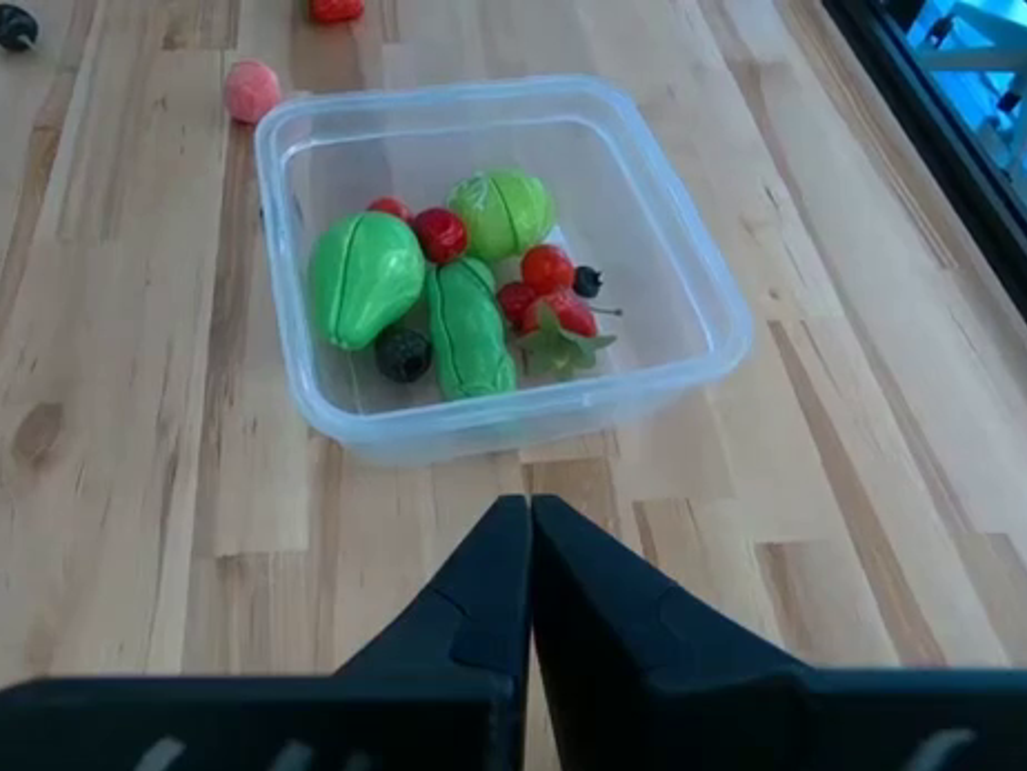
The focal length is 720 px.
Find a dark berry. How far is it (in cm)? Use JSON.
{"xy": [401, 345], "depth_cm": 31.5}
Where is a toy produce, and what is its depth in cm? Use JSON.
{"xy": [367, 258], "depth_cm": 30.2}
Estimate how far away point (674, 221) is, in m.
0.302
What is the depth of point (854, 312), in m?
0.370
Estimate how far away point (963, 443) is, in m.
0.334
